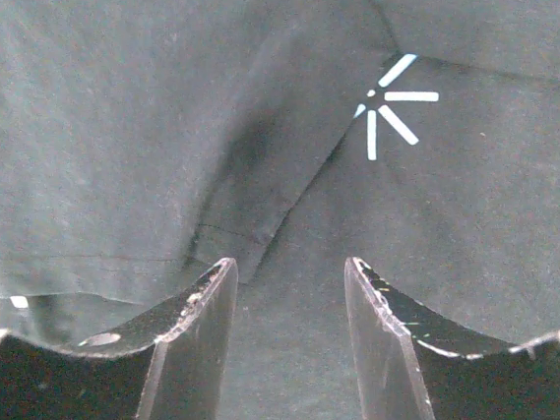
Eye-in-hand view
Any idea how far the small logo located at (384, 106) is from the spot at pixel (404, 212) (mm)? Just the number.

46

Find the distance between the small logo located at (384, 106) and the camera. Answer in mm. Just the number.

160

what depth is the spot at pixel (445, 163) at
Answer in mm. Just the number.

157

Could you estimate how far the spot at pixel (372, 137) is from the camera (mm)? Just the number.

163

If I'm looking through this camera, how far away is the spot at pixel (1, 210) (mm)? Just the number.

213

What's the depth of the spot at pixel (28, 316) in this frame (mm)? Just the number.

222

